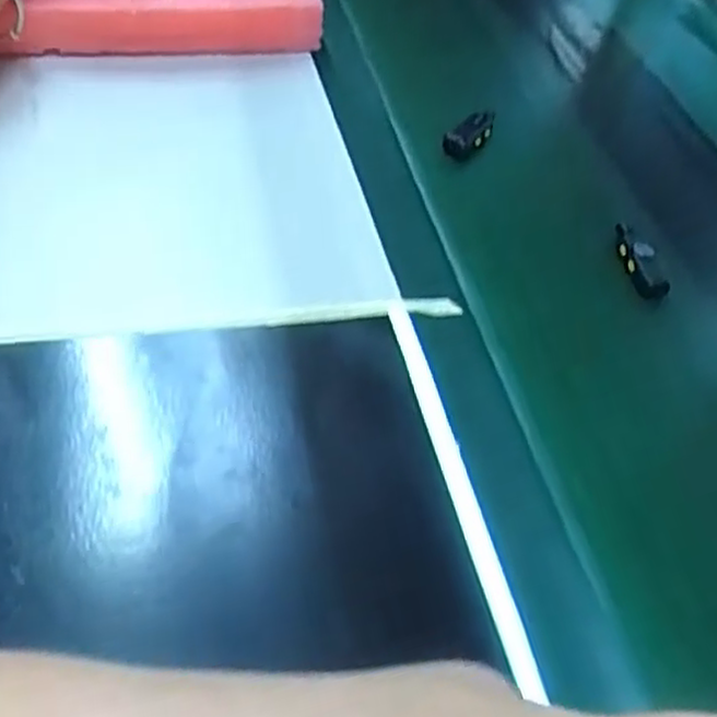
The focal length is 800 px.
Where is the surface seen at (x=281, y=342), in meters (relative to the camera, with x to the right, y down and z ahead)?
(-0.038, -0.008, 0.393)

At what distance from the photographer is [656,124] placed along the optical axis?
1.04 m

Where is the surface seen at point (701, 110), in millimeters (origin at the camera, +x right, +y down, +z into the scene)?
(440, -318, 1032)

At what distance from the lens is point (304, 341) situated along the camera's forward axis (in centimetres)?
39.1

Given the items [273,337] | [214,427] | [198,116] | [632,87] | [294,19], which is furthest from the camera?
[632,87]

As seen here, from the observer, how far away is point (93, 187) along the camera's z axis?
455mm

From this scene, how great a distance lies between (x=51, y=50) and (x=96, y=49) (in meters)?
0.03

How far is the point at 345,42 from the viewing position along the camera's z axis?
1.840 feet

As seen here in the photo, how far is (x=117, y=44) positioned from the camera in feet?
1.74

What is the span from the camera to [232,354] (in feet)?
1.24

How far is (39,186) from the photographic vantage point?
1.449ft

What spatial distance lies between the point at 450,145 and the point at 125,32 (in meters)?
0.23

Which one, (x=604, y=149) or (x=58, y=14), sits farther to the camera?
(x=604, y=149)

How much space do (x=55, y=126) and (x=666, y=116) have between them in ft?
2.71

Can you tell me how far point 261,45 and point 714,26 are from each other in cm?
65.1

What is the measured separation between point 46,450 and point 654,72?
0.91m

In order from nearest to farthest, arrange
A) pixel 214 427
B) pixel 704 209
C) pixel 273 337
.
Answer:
1. pixel 214 427
2. pixel 273 337
3. pixel 704 209

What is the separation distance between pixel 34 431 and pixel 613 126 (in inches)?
36.19

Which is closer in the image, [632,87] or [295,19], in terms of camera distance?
[295,19]

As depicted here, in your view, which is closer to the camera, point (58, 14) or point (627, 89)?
point (58, 14)

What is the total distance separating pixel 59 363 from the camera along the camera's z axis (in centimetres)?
35.6

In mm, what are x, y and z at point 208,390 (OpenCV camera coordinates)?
(-68, 15, 359)

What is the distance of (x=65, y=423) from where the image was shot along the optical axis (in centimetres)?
33.8
